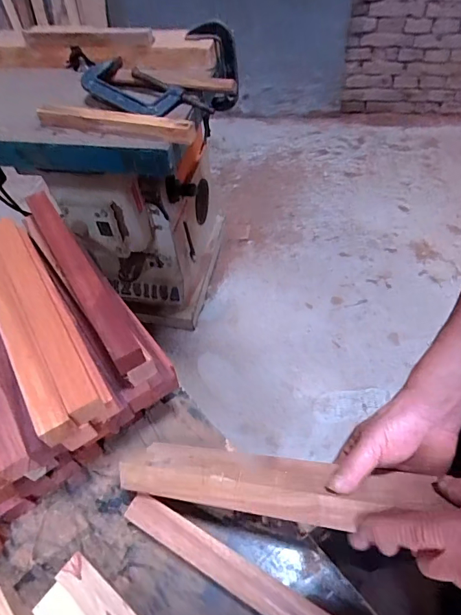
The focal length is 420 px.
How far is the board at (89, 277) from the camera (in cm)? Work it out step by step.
Endpoints: (35, 193), (138, 366)
True size ≈ 24.5 cm
Size in the image = √((138 − 35)² + (366 − 193)²) = 201 px
Depth = focal length × true size / size in the image = 420 × 24.5 / 201 = 51.2 cm
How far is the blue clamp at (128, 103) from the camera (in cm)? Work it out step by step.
Endpoints: (104, 61), (210, 113)
True size ≈ 23.8 cm
Size in the image = √((210 − 104)² + (113 − 61)²) = 118 px
Depth = focal length × true size / size in the image = 420 × 23.8 / 118 = 84.7 cm
